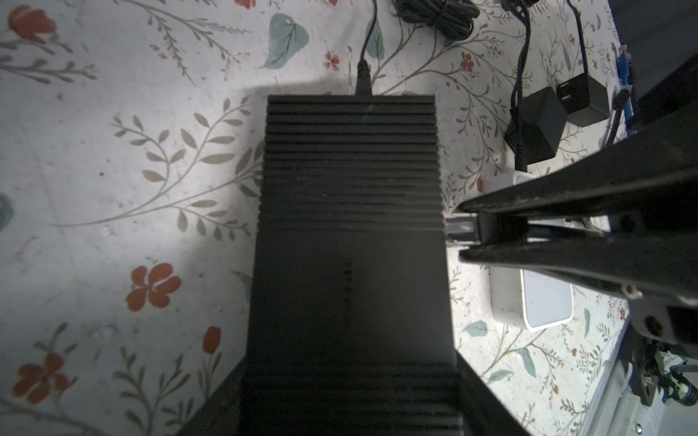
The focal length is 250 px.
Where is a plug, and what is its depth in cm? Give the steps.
Position in the image: (582, 94)
Endpoints: (575, 76), (594, 123)
Apparent size = √((594 − 575)² + (123 − 76)²) = 51 px
Real size ≈ 5.2 cm
Depth = focal length × real size / apparent size = 250 × 5.2 / 51 = 25.5 cm
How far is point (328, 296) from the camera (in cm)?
7.9
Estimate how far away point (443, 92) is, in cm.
18.0
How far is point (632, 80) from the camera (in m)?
0.375
